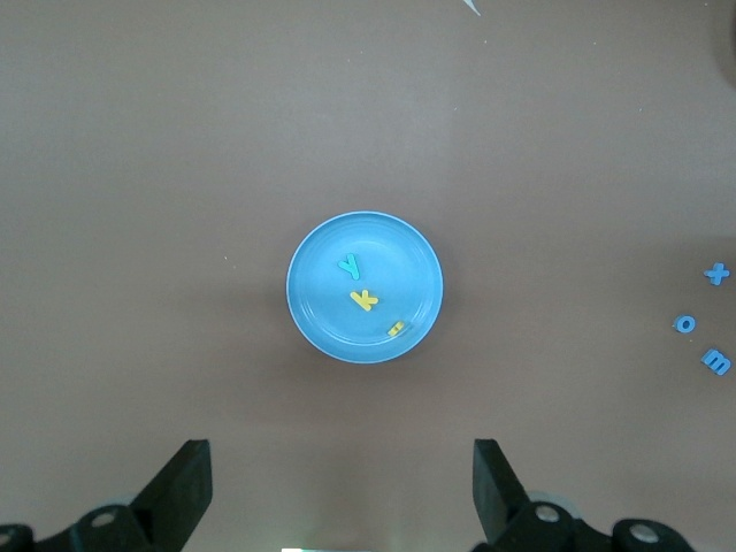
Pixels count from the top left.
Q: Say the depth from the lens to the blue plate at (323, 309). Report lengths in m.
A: around 0.585 metres
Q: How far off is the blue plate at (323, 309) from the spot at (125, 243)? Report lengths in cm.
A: around 26.6 centimetres
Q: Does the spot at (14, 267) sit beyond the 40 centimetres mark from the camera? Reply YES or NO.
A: YES
